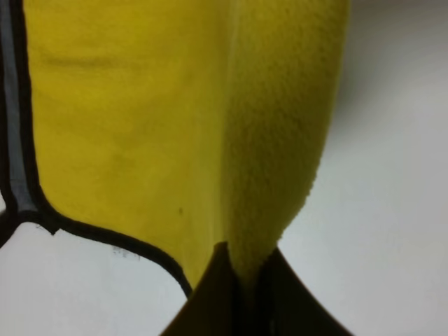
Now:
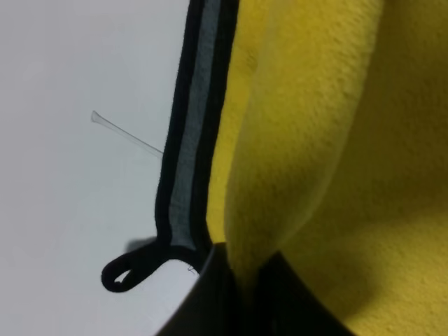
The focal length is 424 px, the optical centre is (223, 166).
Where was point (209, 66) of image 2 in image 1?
[14, 65]
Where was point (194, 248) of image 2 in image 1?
[37, 209]
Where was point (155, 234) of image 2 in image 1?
[4, 207]
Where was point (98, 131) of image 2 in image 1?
out of view
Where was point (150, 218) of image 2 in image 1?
out of view
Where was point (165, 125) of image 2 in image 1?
out of view
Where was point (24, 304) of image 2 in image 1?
out of view
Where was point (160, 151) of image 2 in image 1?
out of view
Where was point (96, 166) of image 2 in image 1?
out of view
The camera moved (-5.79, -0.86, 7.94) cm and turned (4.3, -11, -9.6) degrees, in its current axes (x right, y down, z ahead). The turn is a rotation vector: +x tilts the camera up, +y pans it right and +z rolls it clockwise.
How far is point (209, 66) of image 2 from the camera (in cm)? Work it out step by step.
Same point in image 1: (14, 65)
Lens distortion: small
Without the rotation = (14, 65) rotated by (-4.3, 11, 9.6) degrees = (125, 80)
Disparity in x = 125 - 209 = -84 px
Pixels from centre = 125 - 223 = -98 px
Depth = (focal length * move right - pixels from centre * move ahead) / disparity = (424 * (-5.79) - (-98) * 7.94) / (-84) = (-2454.96 - (-778.12)) / (-84) = -1676.84 / (-84) = 20.0 cm
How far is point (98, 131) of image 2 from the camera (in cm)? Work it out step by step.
Same point in image 1: out of view, so can't triangulate
Depth by eye: about 24.7 cm
